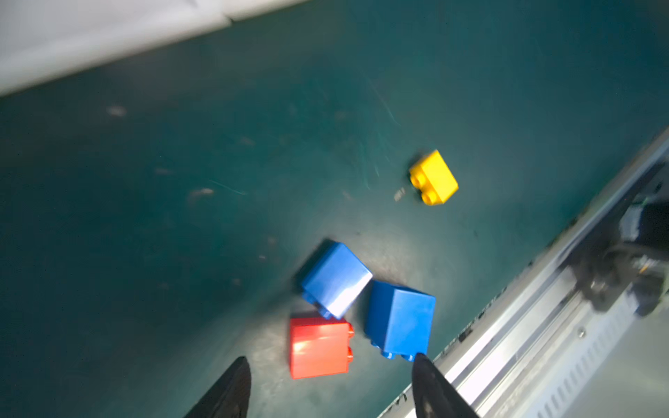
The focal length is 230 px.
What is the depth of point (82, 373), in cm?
13.0
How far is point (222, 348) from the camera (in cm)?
15.0
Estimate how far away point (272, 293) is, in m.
0.16
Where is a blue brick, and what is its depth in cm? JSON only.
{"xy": [398, 327], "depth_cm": 15.1}
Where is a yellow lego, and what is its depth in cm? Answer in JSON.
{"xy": [433, 179], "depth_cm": 17.7}
